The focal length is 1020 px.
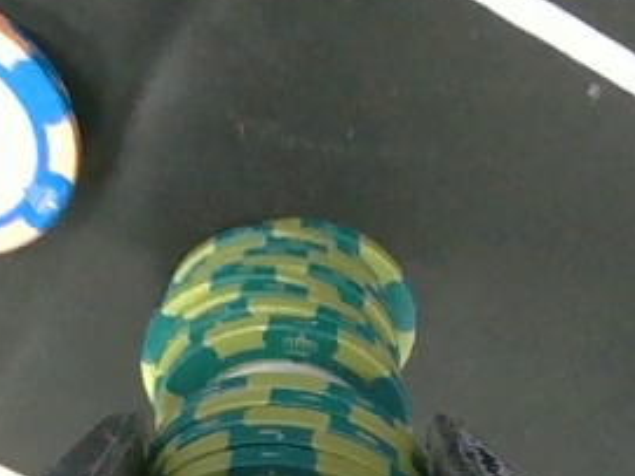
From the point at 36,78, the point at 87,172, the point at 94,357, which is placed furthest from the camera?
the point at 94,357

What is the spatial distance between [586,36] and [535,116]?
0.01 meters

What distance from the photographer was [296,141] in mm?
164

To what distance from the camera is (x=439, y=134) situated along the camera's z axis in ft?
0.53

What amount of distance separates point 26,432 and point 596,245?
4.51 inches

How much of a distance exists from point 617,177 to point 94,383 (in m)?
0.10

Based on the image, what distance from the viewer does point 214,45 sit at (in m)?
0.16

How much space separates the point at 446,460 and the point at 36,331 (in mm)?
91

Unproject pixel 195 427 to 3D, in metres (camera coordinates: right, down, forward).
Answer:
(-0.016, 0.024, 0.129)

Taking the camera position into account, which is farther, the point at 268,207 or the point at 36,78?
the point at 268,207

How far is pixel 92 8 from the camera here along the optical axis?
0.15 meters

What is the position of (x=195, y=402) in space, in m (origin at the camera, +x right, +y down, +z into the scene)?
(-0.016, 0.022, 0.135)

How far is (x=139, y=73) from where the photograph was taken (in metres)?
0.16

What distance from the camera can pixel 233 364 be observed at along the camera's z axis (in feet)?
0.49

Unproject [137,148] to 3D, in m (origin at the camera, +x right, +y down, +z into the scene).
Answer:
(-0.029, -0.014, 0.167)

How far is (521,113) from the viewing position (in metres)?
0.16

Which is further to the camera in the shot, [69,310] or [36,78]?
[69,310]

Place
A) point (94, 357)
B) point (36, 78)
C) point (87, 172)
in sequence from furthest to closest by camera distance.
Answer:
point (94, 357)
point (87, 172)
point (36, 78)

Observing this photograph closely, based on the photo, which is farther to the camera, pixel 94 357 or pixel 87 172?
pixel 94 357

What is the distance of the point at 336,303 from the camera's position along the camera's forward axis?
154 mm

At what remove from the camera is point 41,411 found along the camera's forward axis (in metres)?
0.20

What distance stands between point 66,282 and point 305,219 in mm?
45
